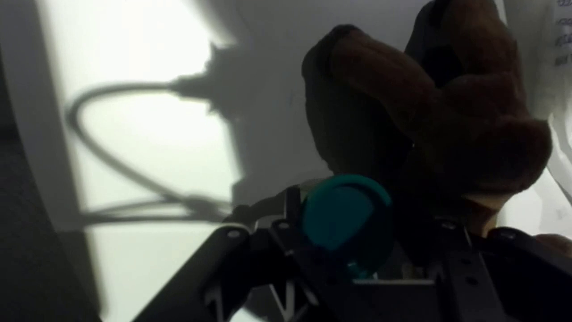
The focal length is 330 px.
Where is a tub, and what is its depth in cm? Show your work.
Position in the image: (342, 209)
Edges: (312, 189), (391, 249)
Apparent size = sqrt((391 - 312)**2 + (249 - 189)**2) = 99 px
Real size ~ 4.9 cm
Depth = focal length * real size / apparent size = 330 * 4.9 / 99 = 16.3 cm
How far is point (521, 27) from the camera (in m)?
0.22
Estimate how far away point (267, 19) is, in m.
0.20
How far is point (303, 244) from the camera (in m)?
0.11
